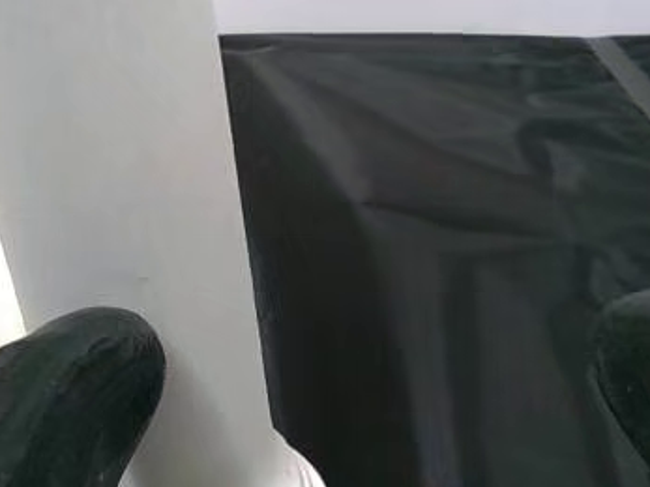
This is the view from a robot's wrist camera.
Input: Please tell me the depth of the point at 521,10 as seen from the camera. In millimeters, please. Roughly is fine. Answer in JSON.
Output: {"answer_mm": 575}
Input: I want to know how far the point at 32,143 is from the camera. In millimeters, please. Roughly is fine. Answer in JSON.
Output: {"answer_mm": 102}
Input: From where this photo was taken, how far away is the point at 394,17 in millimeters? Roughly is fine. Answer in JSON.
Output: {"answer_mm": 588}
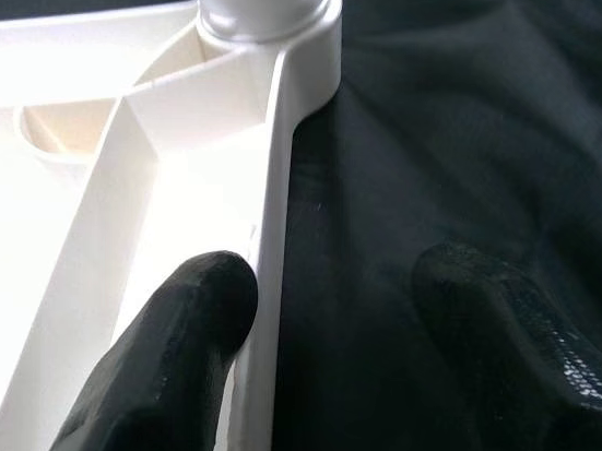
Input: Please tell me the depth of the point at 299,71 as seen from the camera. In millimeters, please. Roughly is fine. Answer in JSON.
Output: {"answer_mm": 170}
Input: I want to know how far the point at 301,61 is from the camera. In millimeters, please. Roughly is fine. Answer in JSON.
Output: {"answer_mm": 167}
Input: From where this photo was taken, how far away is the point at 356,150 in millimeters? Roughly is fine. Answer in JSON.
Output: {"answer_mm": 178}
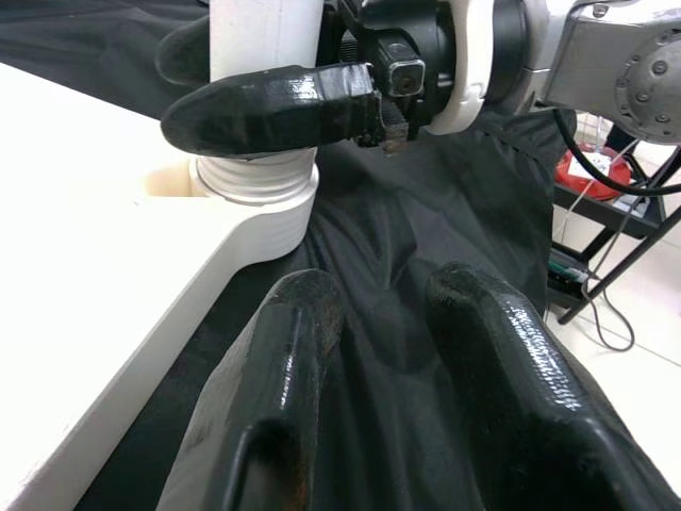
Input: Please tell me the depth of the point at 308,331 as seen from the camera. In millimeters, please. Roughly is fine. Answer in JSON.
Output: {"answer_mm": 72}
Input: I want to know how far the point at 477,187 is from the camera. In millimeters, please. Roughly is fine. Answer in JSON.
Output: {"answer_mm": 280}
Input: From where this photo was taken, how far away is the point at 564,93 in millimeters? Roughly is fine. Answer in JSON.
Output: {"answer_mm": 182}
